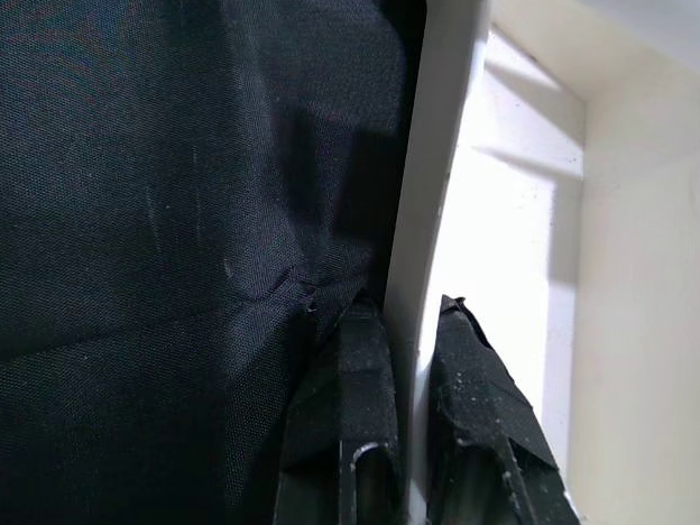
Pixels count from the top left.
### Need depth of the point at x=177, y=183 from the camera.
Roughly 8.8 cm.

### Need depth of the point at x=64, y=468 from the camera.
Roughly 7.7 cm.

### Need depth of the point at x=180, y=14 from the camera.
Roughly 9.4 cm.

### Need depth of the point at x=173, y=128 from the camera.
Roughly 8.9 cm.

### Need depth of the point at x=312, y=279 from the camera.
Roughly 9.9 cm.

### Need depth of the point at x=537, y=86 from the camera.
Roughly 18.4 cm.

